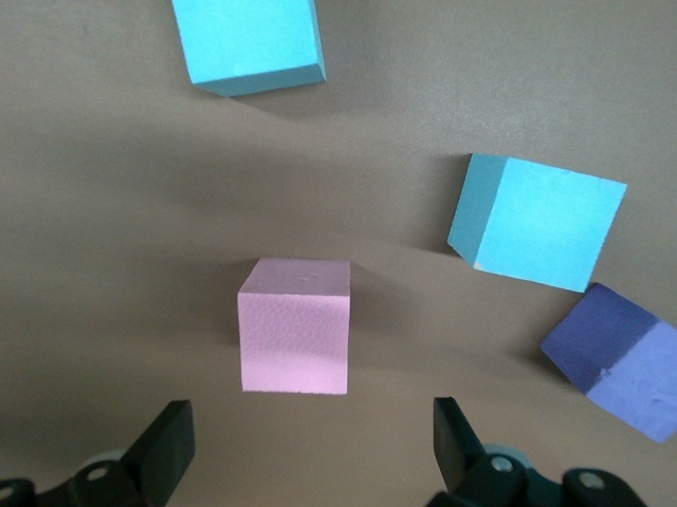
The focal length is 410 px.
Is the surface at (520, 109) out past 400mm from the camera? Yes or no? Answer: No.
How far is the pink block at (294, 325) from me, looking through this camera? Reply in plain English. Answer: From the viewpoint of this photo, the pink block at (294, 325) is 210mm away.
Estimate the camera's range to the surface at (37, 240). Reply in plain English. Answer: From the viewpoint of this photo, the surface at (37, 240) is 270mm away.
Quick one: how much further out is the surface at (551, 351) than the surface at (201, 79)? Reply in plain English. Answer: How much farther the surface at (551, 351) is than the surface at (201, 79) from the camera: 78mm.
